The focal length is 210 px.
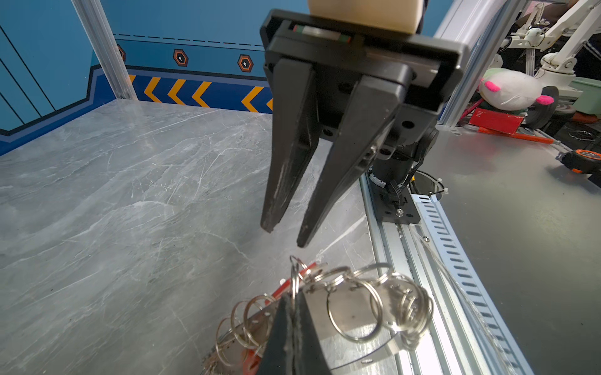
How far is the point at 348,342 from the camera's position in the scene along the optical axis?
21.8 cm

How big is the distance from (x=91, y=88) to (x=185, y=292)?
27.12 inches

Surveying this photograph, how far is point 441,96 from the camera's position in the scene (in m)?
0.103

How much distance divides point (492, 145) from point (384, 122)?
0.663 meters

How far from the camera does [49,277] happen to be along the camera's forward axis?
0.814 ft

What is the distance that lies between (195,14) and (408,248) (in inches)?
27.85

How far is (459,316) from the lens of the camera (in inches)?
9.57

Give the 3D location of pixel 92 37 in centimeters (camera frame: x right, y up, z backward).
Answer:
(-55.9, 38.0, -58.5)

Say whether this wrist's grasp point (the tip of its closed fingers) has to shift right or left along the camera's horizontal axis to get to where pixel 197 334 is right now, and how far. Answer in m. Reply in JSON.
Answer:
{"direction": "left", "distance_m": 0.097}

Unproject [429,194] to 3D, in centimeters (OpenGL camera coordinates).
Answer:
(25.5, -1.9, -39.3)

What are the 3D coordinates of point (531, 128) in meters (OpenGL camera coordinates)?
(0.693, 0.150, -0.611)

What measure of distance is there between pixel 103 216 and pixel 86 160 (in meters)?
0.179

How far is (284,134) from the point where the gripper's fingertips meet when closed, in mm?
74

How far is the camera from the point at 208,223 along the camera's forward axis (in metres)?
0.319

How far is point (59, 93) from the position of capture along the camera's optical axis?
53.2 cm

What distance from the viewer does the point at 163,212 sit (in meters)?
0.330

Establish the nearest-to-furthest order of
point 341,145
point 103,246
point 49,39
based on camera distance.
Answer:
point 341,145 → point 103,246 → point 49,39

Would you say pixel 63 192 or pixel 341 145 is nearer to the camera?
pixel 341 145

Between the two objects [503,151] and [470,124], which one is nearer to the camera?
[503,151]

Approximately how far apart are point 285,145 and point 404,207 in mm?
324

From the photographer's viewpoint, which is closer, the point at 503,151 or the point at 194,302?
the point at 194,302

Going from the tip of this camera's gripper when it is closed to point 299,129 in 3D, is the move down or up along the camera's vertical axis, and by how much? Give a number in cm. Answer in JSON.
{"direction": "up", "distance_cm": 7.6}

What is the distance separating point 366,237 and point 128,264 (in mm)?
323

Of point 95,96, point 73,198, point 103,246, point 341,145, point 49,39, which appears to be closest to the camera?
point 341,145

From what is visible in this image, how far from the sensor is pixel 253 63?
0.607 m

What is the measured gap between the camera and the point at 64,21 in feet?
1.725

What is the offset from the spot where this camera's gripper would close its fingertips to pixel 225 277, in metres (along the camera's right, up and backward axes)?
(-0.082, -0.057, -0.167)
